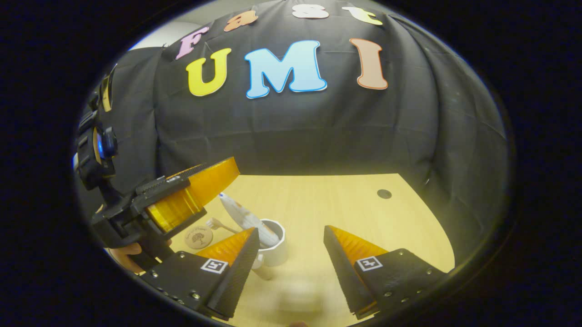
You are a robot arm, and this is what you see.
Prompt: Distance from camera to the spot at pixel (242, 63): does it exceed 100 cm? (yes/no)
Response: No

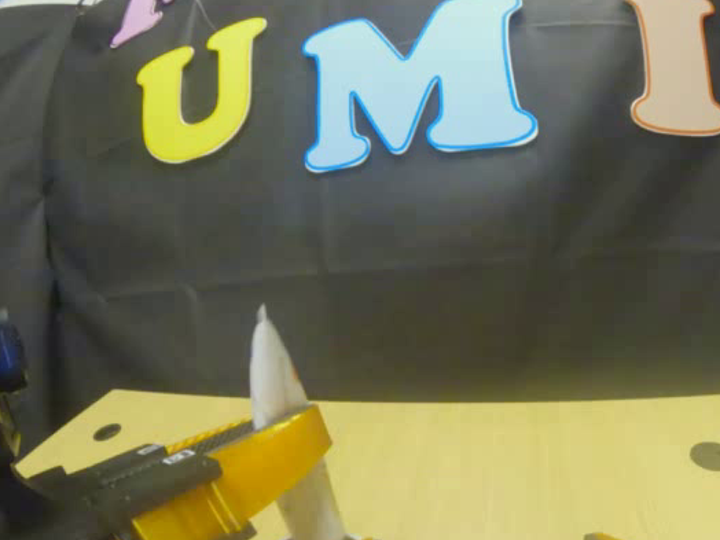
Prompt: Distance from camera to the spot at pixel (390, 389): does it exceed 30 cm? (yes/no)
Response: Yes

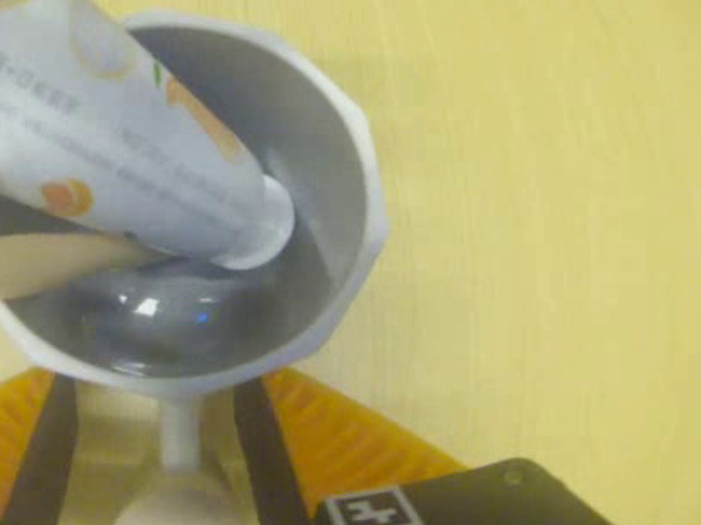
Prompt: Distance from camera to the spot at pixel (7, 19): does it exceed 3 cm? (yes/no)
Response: Yes

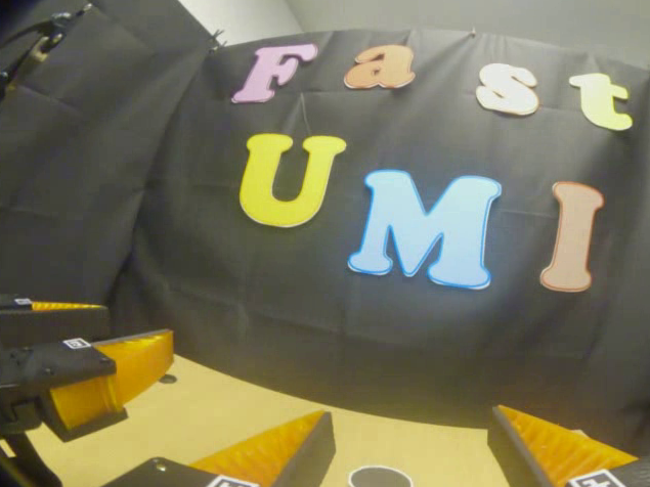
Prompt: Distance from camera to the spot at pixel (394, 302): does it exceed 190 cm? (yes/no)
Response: No

